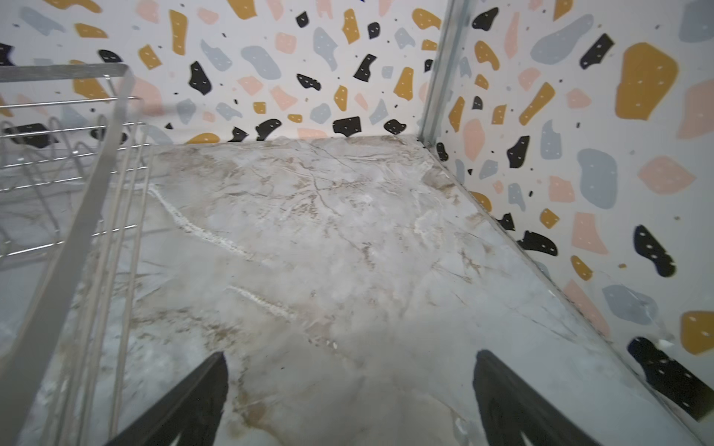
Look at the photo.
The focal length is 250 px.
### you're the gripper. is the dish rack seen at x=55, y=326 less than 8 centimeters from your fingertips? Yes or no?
no

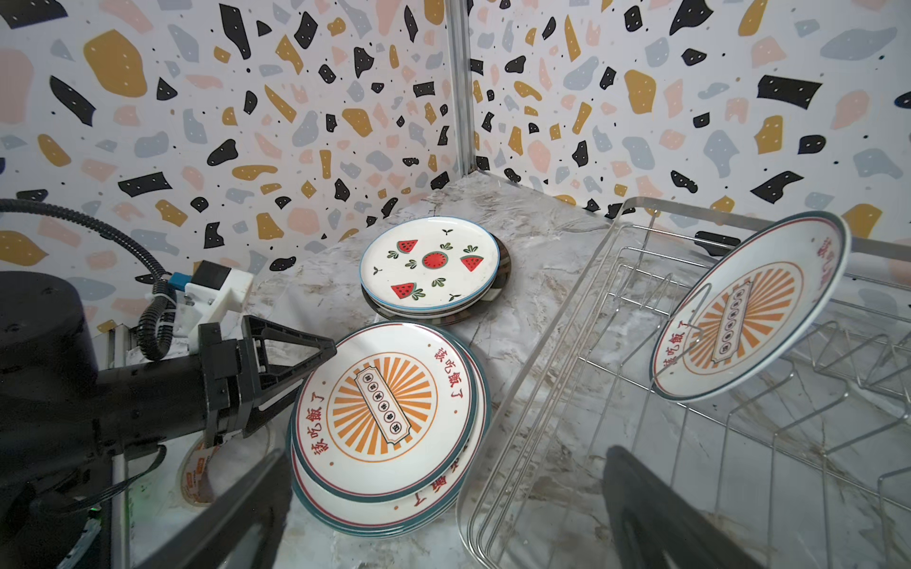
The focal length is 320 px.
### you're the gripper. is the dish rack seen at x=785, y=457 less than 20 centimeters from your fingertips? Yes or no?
no

